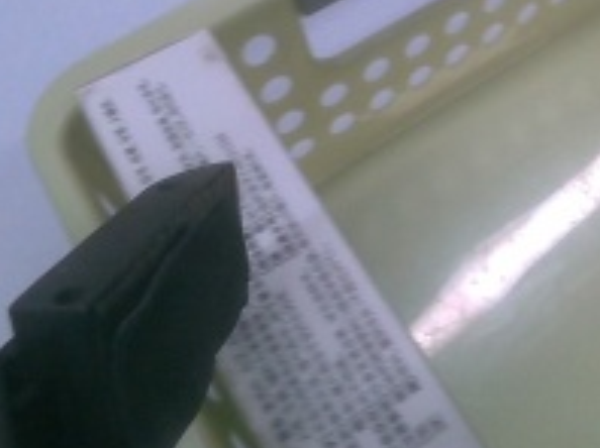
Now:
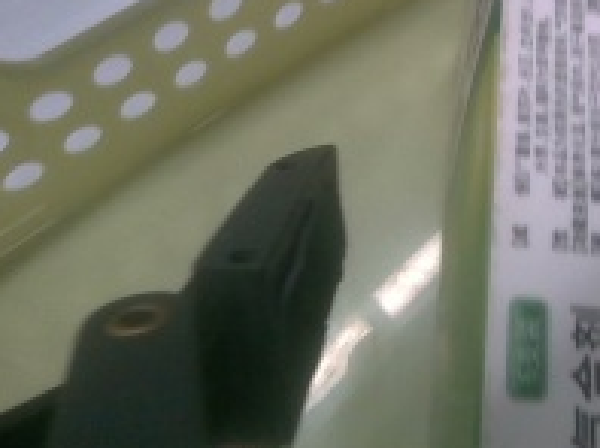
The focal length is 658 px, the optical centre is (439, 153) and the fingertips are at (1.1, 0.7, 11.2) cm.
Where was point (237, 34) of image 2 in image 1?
[457, 46]
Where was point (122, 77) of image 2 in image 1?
[381, 74]
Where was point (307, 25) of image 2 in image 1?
[502, 42]
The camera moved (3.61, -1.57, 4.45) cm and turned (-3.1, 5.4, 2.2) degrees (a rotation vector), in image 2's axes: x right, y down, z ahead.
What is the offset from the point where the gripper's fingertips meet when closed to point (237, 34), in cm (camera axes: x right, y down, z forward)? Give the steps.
In image 1: (457, 46)
Lens distortion: small
With the camera's turn undone = (457, 46) rotated by (3.1, -5.4, -2.2) degrees = (390, 9)
Disparity in x = 390 - 237 = 153 px
Pixels from centre = 390 - 439 = -49 px
Depth = (focal length * move right - pixels from centre * move ahead) / disparity = (658 * 3.61 - (-49) * 4.45) / 153 = (2375.38 - (-218.05)) / 153 = 2593.43 / 153 = 17.0 cm
Right of the camera = (x - centre x) * depth / focal length = (237 - 439) * 17.0 / 658 = -5.2 cm
Down from the camera = (y - centre y) * depth / focal length = (34 - 153) * 17.0 / 658 = -3.1 cm
From the fingertips = (right, down, depth) - fingertips = (-5.2, -3.1, 17.0) - (1.1, 0.7, 11.2) = (-6.3, -3.8, 5.8) cm
Between the fingers? no
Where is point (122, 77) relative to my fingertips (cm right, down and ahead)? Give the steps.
In image 1: (381, 74)
Lens distortion: small
With the camera's turn undone = (381, 74) rotated by (3.1, -5.4, -2.2) degrees = (313, 40)
Disparity in x = 313 - 122 = 191 px
Pixels from centre = 313 - 439 = -126 px
Depth = (focal length * move right - pixels from centre * move ahead) / disparity = (658 * 3.61 - (-126) * 4.45) / 191 = (2375.38 - (-560.7)) / 191 = 2936.08 / 191 = 15.4 cm
Right of the camera = (x - centre x) * depth / focal length = (122 - 439) * 15.4 / 658 = -7.4 cm
Down from the camera = (y - centre y) * depth / focal length = (77 - 153) * 15.4 / 658 = -1.8 cm
From the fingertips = (right, down, depth) - fingertips = (-7.4, -1.8, 15.4) - (1.1, 0.7, 11.2) = (-8.5, -2.5, 4.2) cm
Between the fingers? no
